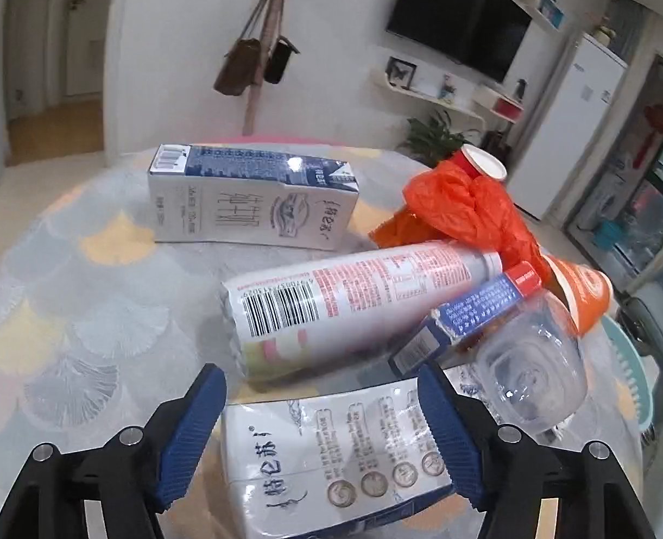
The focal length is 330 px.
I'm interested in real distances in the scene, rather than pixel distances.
How far apart, point to point, are the spot at pixel (x=240, y=83) and the spot at pixel (x=322, y=146)?
=> roughly 110.4 centimeters
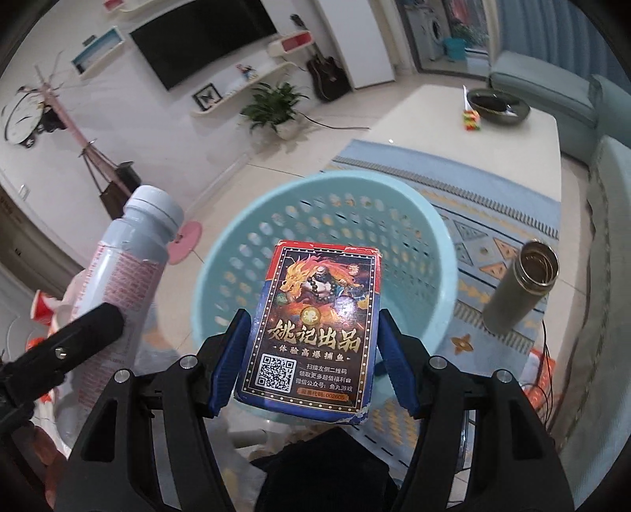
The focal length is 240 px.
How far apart, point to point, are the spot at pixel (x=379, y=244) and the spot at pixel (x=182, y=283)?
=> roughly 137.6 centimeters
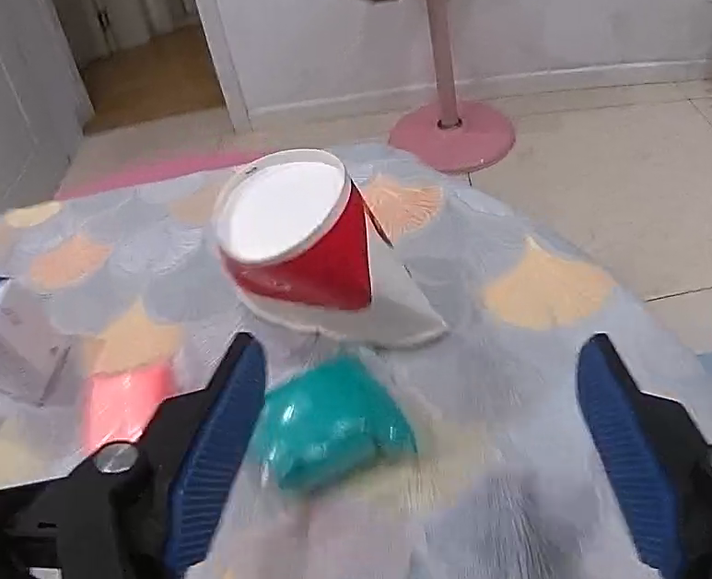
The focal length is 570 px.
How far apart, point to point, are the spot at pixel (x=675, y=490) and the spot at pixel (x=632, y=398)?
=> roughly 2.4 centimeters
